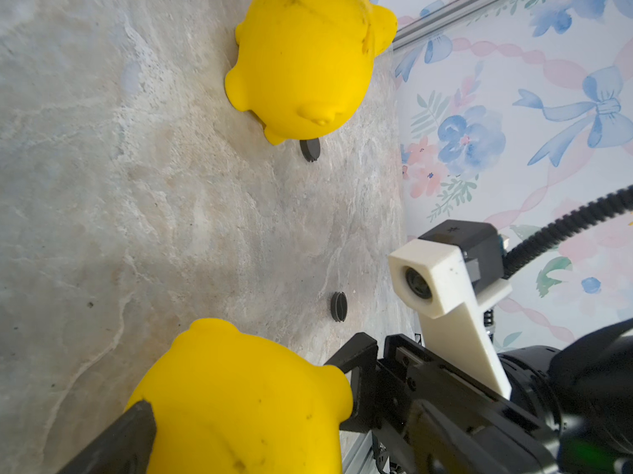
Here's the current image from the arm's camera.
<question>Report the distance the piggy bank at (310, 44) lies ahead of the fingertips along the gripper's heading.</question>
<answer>The along-axis distance from the fingertips to the piggy bank at (310, 44) works out to 14.8 cm.</answer>
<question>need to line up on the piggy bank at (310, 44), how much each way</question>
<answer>For a straight-on approach to the piggy bank at (310, 44), shift the end effector 1.7 cm right and 11.8 cm up.</answer>
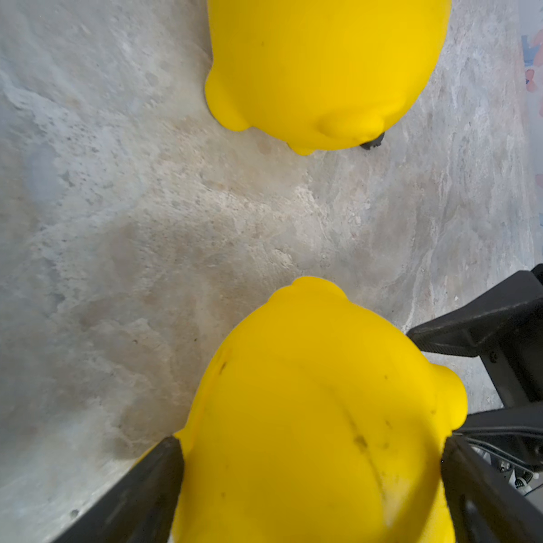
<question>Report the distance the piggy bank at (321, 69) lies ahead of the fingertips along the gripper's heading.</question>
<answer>The along-axis distance from the fingertips to the piggy bank at (321, 69) works out to 6.2 cm.</answer>
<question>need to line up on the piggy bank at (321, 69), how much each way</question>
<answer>For a straight-on approach to the piggy bank at (321, 69), shift the end effector 0.3 cm right and 10.1 cm up.</answer>
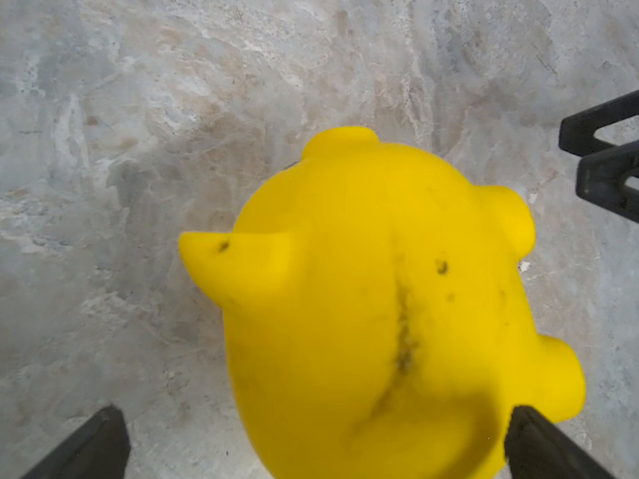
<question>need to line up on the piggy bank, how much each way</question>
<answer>For a straight-on approach to the piggy bank, shift the end effector 1.5 cm right and 1.8 cm up.</answer>
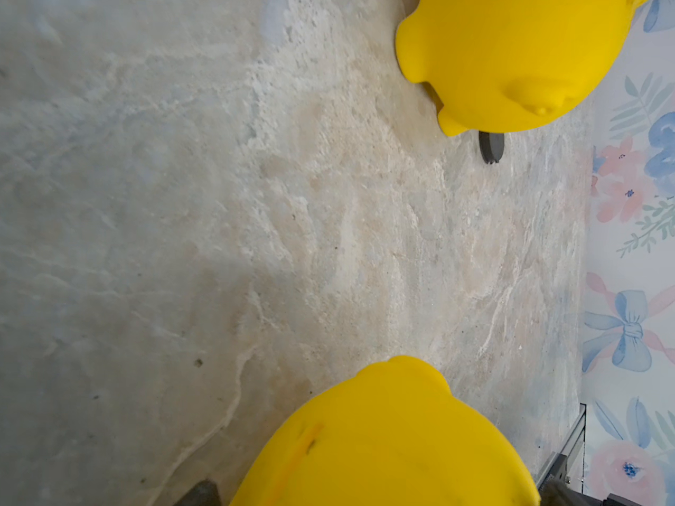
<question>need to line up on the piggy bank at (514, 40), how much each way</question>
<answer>For a straight-on approach to the piggy bank at (514, 40), shift the end effector 5.6 cm right and 11.0 cm up.</answer>
